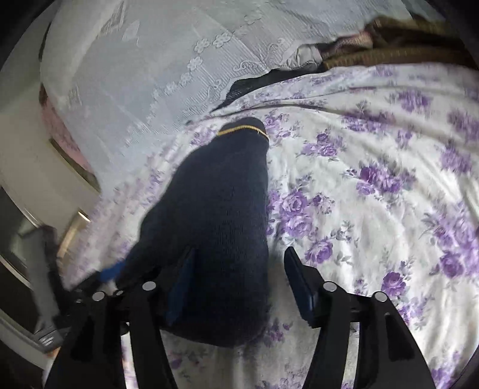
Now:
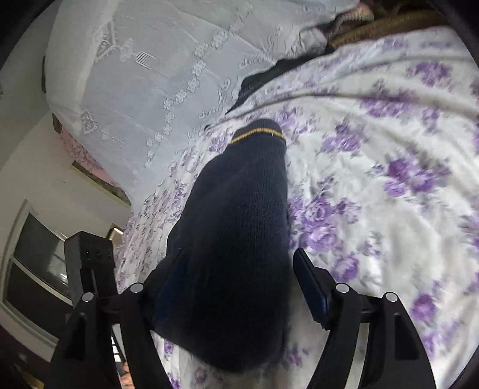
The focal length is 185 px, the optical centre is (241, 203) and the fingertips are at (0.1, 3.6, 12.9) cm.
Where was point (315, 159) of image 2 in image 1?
[295, 160]
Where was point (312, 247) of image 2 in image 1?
[288, 233]
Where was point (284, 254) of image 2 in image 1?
[264, 241]
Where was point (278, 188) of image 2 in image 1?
[260, 179]
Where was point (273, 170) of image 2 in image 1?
[255, 165]
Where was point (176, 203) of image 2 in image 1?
[151, 189]
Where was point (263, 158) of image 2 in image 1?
[246, 153]
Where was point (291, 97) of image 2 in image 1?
[279, 105]
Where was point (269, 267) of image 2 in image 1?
[251, 253]
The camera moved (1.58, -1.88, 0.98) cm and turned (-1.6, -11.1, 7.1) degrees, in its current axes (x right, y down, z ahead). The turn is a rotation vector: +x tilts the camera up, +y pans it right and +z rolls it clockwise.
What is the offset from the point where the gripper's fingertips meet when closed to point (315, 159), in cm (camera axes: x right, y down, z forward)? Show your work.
In image 1: (295, 160)
Lens distortion: small
With the camera's turn undone = (295, 160) rotated by (1.6, 11.1, -7.1) degrees = (330, 142)
Disparity in y = 142 - 159 = -17 px
Pixels from centre = 142 - 203 = -61 px
Depth = (focal length · move down - pixels from centre · move ahead) / disparity = (185 · (-1.88) - (-61) · 0.98) / (-17) = (-347.8 - (-59.78)) / (-17) = -288.02 / (-17) = 16.9 cm
Right of the camera ≈ 7.3 cm
Down from the camera ≈ -4.3 cm
From the fingertips = (right, down, depth) - fingertips = (7.3, -4.3, 16.9) - (0.1, 3.6, 12.9) = (7.2, -7.9, 4.0) cm
Between the fingers? no
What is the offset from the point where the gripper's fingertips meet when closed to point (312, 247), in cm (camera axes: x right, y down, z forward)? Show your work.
In image 1: (288, 233)
Lens distortion: too large to triangulate
Estimated depth ≈ 12.5 cm
Right of the camera ≈ 5.1 cm
Down from the camera ≈ 3.3 cm
From the fingertips = (right, down, depth) - fingertips = (5.1, 3.3, 12.5) - (0.1, 3.6, 12.9) = (5.0, -0.3, -0.4) cm
Between the fingers? no
